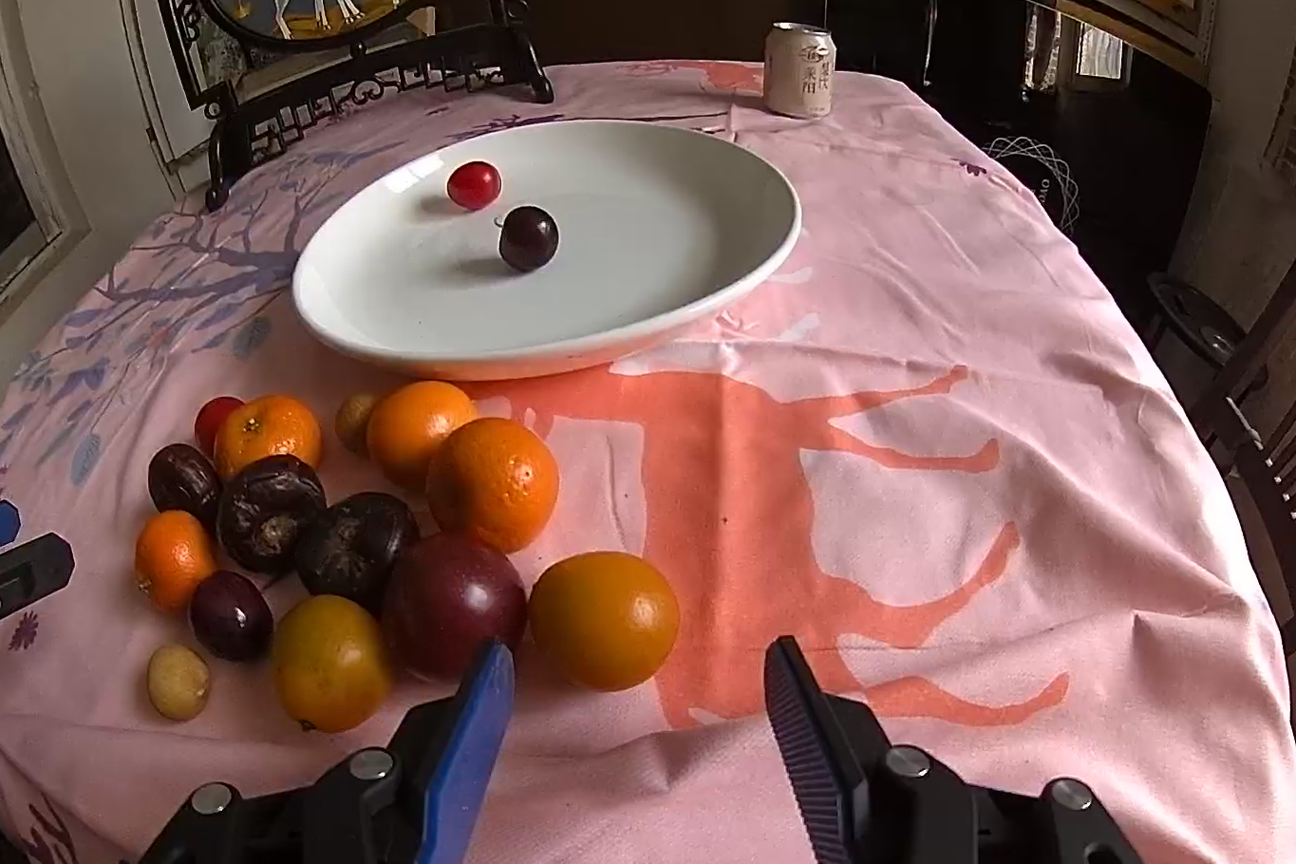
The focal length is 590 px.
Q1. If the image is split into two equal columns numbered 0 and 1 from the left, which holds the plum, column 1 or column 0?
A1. Column 0.

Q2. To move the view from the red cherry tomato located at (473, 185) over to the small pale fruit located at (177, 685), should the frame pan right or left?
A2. Left.

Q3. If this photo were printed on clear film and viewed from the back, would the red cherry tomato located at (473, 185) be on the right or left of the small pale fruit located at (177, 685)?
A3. Left.

